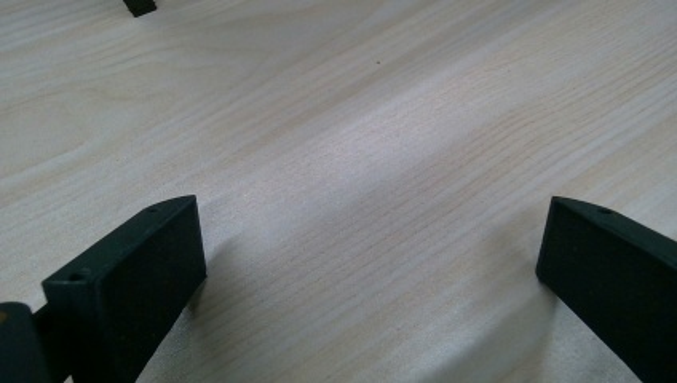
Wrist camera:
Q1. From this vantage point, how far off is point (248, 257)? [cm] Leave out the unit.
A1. 13.6

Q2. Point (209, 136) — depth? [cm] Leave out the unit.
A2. 16.1

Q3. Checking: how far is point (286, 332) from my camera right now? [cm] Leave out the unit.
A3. 12.4

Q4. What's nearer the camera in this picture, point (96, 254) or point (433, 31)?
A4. point (96, 254)

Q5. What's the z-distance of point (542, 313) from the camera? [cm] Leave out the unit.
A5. 12.6

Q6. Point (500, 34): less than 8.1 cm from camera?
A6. No

